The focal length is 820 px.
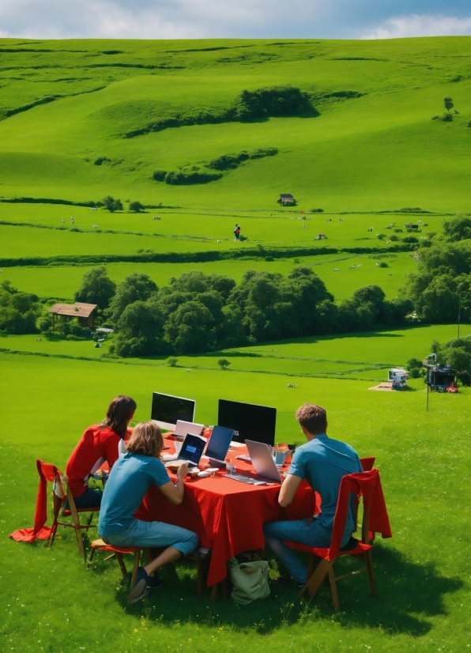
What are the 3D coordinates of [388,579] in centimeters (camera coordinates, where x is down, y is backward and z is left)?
(347, -1126, -210)

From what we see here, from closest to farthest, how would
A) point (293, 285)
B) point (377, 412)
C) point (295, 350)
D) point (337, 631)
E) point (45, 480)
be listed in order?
point (337, 631), point (45, 480), point (377, 412), point (295, 350), point (293, 285)

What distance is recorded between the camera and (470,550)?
39.9 ft

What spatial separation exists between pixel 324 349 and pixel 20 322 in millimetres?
23950

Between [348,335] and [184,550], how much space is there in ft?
195

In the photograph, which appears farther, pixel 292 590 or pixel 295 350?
pixel 295 350

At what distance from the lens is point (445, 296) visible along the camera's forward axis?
74062mm

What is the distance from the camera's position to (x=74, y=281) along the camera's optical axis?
79.6m

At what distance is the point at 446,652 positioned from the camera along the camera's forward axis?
9109mm

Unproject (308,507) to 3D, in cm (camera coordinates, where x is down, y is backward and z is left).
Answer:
(252, -1145, -102)

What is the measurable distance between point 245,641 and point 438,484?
722cm

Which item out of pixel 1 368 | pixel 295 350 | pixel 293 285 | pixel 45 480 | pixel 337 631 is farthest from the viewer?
pixel 293 285

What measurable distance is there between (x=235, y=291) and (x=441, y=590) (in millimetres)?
61504

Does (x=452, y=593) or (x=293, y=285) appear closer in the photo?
(x=452, y=593)

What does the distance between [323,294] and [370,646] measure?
63735 millimetres

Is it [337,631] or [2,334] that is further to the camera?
[2,334]

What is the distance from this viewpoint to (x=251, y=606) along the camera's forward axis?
10281mm

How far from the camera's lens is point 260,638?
371 inches

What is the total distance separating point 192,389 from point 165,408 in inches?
992

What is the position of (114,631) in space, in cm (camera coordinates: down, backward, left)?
(353, -951, 140)

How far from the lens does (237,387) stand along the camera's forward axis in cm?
4062

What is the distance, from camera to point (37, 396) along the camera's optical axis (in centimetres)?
3531

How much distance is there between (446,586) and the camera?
36.1 feet
